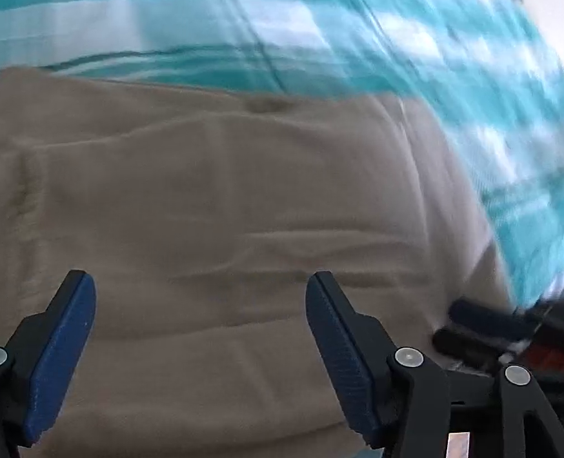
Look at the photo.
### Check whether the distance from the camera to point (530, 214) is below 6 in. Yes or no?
no

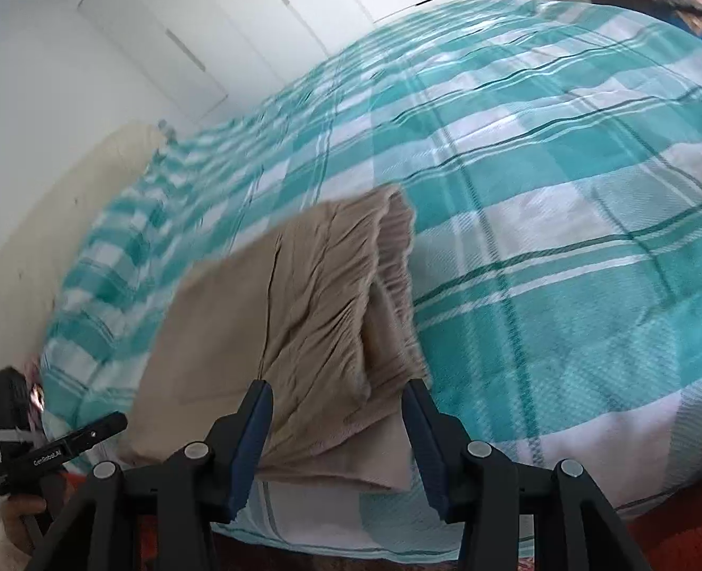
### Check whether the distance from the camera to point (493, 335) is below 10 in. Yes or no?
yes

